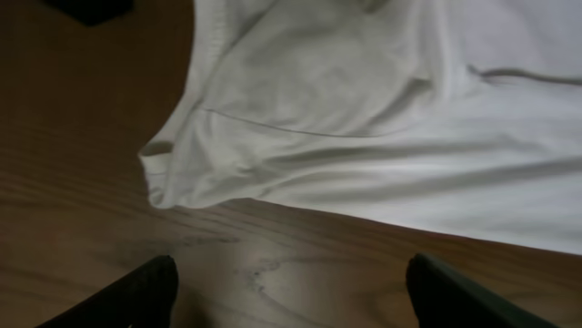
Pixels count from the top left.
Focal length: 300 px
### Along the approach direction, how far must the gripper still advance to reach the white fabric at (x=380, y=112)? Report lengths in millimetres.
about 157 millimetres

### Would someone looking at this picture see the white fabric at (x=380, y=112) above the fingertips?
yes

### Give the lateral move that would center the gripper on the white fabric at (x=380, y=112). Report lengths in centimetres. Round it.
right: 7 centimetres

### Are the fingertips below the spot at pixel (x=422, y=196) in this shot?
yes

